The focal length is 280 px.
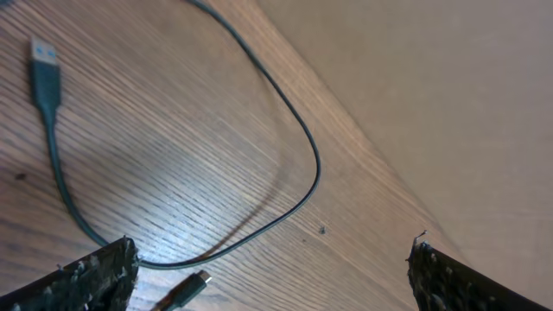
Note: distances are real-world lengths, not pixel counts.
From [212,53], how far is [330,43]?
126 millimetres

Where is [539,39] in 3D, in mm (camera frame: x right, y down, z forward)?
(208, -93, 221)

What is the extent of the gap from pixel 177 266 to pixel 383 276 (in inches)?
11.52

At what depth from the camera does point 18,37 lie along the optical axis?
164 mm

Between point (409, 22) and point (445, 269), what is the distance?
239 mm

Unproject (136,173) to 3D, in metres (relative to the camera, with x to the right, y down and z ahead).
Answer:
(-0.100, 0.012, 0.198)

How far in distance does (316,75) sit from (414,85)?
0.11 m

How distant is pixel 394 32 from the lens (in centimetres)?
26.0

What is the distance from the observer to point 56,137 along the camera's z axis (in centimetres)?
17.1

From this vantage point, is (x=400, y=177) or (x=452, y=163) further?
(x=400, y=177)

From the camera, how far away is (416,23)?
24.6cm

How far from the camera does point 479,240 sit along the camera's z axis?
0.52 m

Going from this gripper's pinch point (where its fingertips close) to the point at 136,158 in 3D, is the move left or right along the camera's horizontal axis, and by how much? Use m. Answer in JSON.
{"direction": "left", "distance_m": 0.099}

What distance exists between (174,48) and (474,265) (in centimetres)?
72.1

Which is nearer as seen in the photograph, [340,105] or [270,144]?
[270,144]

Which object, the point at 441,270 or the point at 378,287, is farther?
the point at 378,287

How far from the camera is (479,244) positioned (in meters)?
0.52

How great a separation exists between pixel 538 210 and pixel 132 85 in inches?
20.42

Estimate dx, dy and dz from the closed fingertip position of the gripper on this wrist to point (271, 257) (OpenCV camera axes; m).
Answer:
(-0.004, 0.062, 0.171)

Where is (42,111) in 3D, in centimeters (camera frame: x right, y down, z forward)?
(-14.0, -2.7, 16.5)

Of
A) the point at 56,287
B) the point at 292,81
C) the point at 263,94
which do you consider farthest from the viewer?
the point at 292,81

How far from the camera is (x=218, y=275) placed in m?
0.23

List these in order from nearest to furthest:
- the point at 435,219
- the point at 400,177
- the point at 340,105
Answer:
1. the point at 340,105
2. the point at 400,177
3. the point at 435,219

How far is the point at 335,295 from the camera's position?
31.8 centimetres

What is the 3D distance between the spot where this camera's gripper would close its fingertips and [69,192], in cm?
14.9

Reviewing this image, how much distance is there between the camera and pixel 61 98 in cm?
17.4

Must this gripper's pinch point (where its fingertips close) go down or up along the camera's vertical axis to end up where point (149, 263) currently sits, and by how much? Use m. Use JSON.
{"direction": "down", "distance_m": 0.042}
